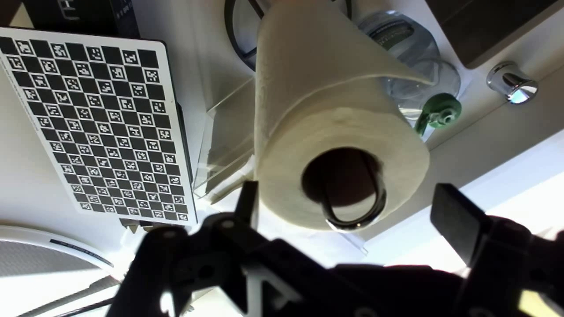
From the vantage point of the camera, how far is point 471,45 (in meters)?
0.485

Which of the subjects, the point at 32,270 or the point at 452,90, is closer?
the point at 452,90

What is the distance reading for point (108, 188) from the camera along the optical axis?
483 mm

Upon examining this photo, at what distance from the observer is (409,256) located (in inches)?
25.10

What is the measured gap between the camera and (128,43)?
339 millimetres

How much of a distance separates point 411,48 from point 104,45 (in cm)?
32.2

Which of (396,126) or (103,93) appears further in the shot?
(103,93)

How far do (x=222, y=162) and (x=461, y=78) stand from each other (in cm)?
39.0

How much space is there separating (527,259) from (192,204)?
1.477 ft

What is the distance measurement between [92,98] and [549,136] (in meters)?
0.620

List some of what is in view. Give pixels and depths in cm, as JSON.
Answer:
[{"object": "checkered board", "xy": [101, 127], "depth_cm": 41.2}]

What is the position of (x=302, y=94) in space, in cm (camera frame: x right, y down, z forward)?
(0.9, -3.1, 15.3)

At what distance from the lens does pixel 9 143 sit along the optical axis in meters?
0.494

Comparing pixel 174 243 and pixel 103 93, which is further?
pixel 103 93

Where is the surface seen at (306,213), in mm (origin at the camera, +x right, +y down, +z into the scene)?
(13, 31, 185)

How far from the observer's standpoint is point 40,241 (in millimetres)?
607

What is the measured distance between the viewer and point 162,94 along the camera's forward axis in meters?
0.374

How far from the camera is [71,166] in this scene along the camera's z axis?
1.513ft
